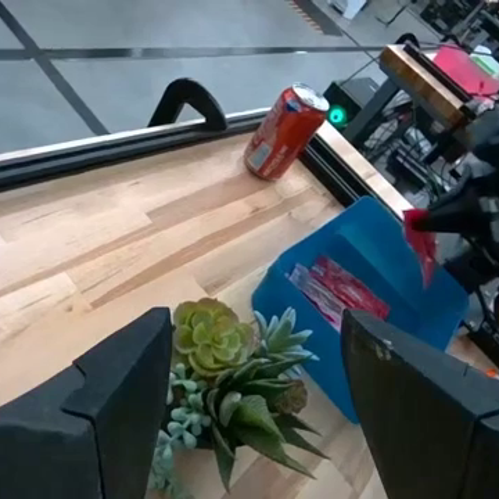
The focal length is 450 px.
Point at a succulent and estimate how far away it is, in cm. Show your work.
Position in the image: (212, 338)
Edges: (176, 308), (240, 364)
Span in pixels = sqrt((240 - 176)**2 + (364 - 308)**2) = 85 px
True span ~ 6.1 cm
Distance from the camera = focal length * true span / span in pixels = 450 * 6.1 / 85 = 32.3 cm
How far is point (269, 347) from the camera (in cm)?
32.8
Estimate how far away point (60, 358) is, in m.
0.341
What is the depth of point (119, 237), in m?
0.440
